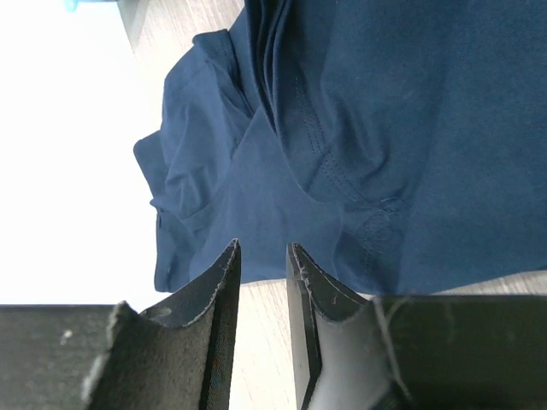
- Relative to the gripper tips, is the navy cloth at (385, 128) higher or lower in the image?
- The navy cloth at (385, 128) is higher in the image.
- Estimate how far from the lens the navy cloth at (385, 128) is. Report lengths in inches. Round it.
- That's 7 inches.
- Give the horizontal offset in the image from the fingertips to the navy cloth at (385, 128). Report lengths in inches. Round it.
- Looks like 2 inches right.
